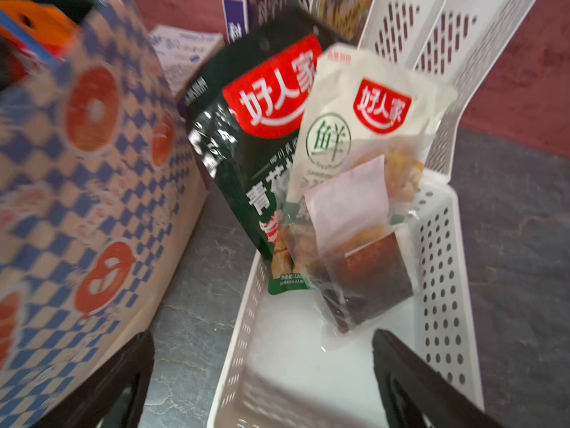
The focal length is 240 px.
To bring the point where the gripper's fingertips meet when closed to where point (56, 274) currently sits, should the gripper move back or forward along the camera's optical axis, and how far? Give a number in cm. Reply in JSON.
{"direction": "forward", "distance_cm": 2.7}

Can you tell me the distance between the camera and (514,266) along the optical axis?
361 millimetres

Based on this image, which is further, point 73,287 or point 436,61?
point 436,61

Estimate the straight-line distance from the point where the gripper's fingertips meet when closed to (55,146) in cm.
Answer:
12.7

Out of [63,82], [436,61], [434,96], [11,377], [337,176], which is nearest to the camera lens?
[63,82]

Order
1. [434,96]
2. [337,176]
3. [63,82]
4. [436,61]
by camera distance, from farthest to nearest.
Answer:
[436,61] > [434,96] > [337,176] > [63,82]

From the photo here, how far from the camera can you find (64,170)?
0.360 ft

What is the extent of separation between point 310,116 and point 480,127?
0.442 metres

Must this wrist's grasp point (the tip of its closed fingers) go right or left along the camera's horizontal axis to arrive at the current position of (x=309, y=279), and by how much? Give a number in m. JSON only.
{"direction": "right", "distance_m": 0.037}

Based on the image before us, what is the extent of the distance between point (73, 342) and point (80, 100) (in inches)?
6.10

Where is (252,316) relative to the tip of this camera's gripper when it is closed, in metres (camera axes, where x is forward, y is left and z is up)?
(0.184, 0.029, -0.063)

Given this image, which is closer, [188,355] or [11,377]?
[11,377]

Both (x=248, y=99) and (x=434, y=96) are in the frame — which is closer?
(x=248, y=99)

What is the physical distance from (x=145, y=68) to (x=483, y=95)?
54.5 cm

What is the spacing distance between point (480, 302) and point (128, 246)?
41.1 centimetres

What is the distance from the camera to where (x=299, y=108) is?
0.729 ft

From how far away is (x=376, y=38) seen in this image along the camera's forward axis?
44.3 centimetres

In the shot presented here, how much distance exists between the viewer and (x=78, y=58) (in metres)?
0.103

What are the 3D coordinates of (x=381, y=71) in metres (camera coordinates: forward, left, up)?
(0.243, -0.092, 0.130)

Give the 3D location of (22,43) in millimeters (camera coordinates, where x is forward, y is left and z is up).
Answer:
(162, 204, 123)

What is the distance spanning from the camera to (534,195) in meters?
0.416

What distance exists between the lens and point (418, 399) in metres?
0.074

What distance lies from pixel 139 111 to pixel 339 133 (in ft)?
0.584

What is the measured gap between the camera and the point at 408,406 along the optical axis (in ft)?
0.269

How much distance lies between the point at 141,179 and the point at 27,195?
0.083 m

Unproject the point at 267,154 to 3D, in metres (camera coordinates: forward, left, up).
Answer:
(0.216, 0.017, 0.050)

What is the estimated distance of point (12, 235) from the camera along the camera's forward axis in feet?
0.308
